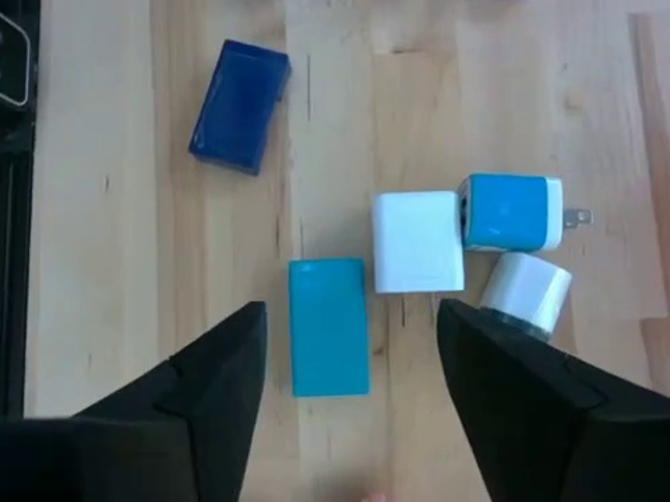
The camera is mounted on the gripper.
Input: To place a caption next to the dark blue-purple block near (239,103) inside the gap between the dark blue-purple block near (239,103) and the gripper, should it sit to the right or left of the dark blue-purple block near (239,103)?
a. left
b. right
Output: b
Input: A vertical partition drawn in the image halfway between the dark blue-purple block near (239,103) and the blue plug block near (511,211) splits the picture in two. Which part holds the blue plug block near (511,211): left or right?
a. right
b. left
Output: a
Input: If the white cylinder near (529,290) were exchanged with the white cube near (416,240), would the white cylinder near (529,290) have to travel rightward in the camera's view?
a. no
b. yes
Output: a
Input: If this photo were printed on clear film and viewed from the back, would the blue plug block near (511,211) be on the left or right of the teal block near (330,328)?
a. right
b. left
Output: b
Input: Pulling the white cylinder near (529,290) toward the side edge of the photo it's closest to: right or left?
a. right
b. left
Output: a
